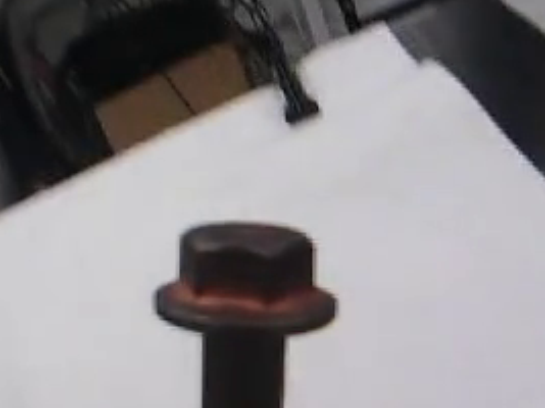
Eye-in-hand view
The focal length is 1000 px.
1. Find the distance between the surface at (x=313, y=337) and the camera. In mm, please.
roughly 466 mm
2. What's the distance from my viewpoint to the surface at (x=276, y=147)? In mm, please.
roughly 583 mm
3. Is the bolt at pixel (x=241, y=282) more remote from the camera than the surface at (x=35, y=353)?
nope
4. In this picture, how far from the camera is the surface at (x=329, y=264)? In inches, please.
roughly 19.6 in
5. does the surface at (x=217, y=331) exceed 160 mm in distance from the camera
nope
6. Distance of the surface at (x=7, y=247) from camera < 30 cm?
nope
